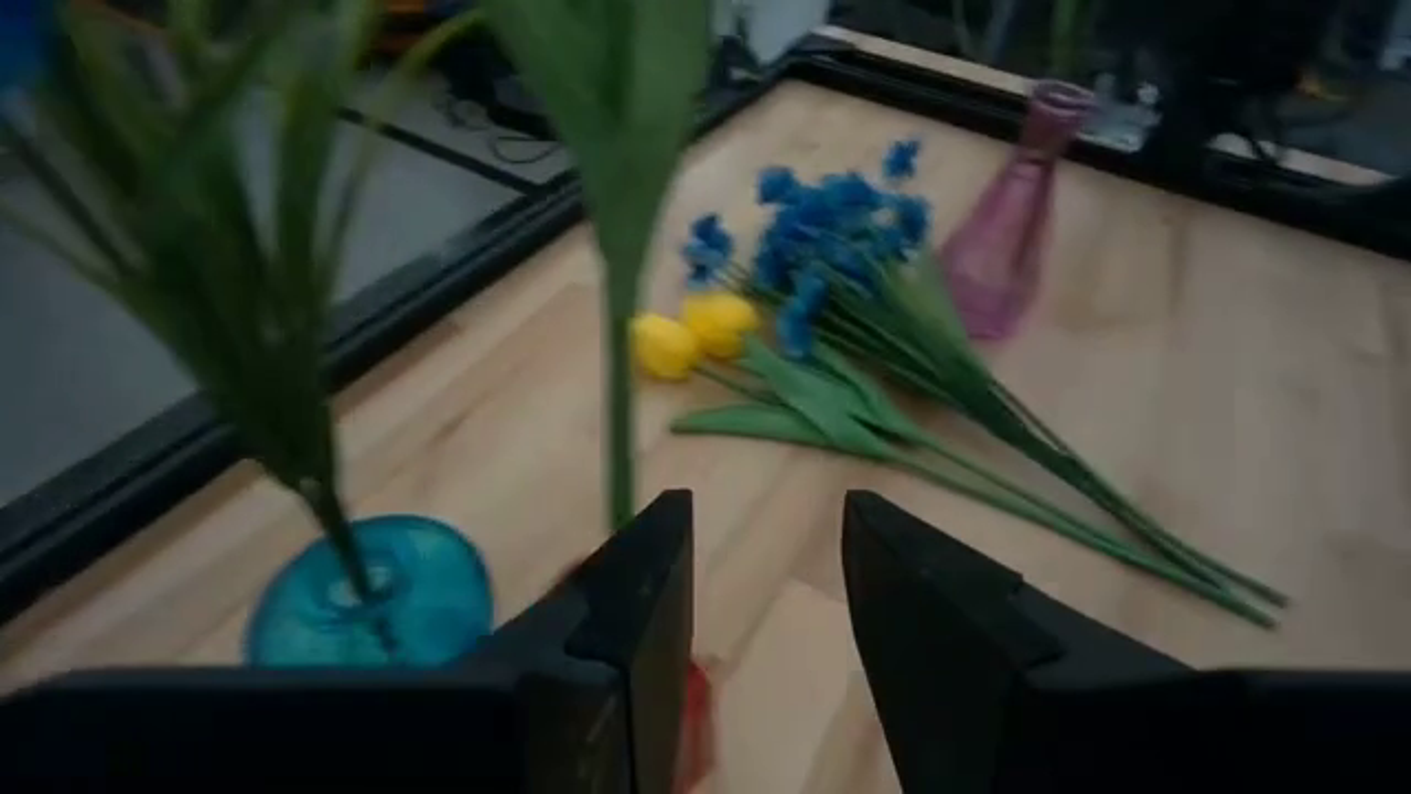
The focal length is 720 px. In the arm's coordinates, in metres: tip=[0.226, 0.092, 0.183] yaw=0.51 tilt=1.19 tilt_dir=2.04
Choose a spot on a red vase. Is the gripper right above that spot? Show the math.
Red vase: at (993, 252)
Where the gripper would land: below the picture
Offset right in the picture ≈ 0.170 m
Offset up in the picture ≈ 0.313 m
Picture right, in the arm's axes = (cos(yaw), sin(yaw)) = (cos(0.51), sin(0.51)) = (0.873, 0.488)
Picture up, in the arm's axes = (-sin(yaw), cos(yaw)) = (-0.488, 0.873)
Move = offset right × picture right + offset up × picture up = 0.170 × (0.873, 0.488) + 0.313 × (-0.488, 0.873) = (-0.004, 0.356) m
Target = tip + move = (0.226, 0.092) + (-0.004, 0.356) = (0.222, 0.448) m
Length of the move = √((-0.004)² + 0.356²) = 0.356 m
Lined up (within 0.02 m)? 0.356 ≥ 0.02, so no
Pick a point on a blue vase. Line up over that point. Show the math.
Blue vase: at (424, 620)
Where the gripper would land: below the picture
Offset right in the picture ≈ -0.084 m
Offset up in the picture ≈ 0.043 m
Picture right, in the arm's axes = (cos(yaw), sin(yaw)) = (cos(0.51), sin(0.51)) = (0.873, 0.488)
Picture up, in the arm's axes = (-sin(yaw), cos(yaw)) = (-0.488, 0.873)
Move = offset right × picture right + offset up × picture up = -0.084 × (0.873, 0.488) + 0.043 × (-0.488, 0.873) = (-0.094, -0.003) m
Target = tip + move = (0.226, 0.092) + (-0.094, -0.003) = (0.132, 0.089) m
Length of the move = √((-0.094)² + (-0.003)²) = 0.094 m
Lined up already (within 0.02 m)? 0.094 ≥ 0.02, so no
